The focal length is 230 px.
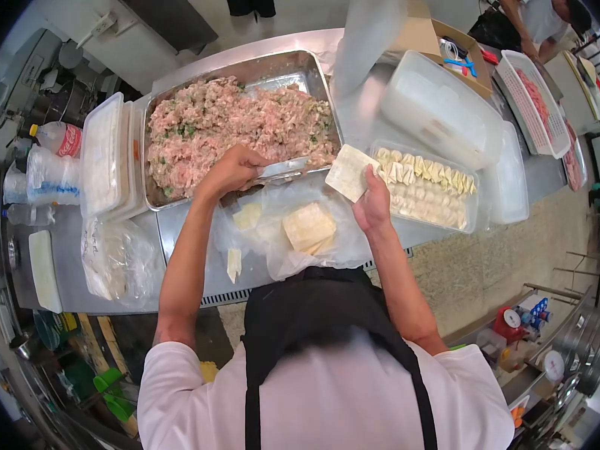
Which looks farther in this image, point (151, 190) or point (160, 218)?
point (160, 218)

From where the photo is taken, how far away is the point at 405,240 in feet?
1.796

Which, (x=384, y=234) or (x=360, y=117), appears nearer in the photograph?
(x=384, y=234)

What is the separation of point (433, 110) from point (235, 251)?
0.603 meters

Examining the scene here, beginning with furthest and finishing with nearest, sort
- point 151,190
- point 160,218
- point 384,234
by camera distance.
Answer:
point 160,218
point 151,190
point 384,234

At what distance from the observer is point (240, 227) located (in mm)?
516

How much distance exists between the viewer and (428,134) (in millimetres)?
454

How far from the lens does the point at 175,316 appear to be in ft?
1.002

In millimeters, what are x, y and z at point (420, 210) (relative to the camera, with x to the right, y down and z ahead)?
(286, -35, 494)

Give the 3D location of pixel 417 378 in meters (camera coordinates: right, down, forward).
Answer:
(0.119, 0.158, 0.175)

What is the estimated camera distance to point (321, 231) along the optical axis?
0.484 meters

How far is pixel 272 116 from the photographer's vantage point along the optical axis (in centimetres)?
45.5

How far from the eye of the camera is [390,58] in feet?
1.544

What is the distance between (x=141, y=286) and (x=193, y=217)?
0.322 metres

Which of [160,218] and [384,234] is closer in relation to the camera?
[384,234]

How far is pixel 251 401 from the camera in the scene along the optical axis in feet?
0.535

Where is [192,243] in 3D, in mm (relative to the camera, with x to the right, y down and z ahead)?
(-170, 29, 335)

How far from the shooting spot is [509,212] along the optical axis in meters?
0.474

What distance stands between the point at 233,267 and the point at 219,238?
77 mm

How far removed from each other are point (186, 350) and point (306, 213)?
34.9cm

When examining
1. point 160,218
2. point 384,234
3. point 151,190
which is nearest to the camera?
point 384,234

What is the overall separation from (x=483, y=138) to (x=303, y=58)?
0.518 m

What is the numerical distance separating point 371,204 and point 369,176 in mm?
50
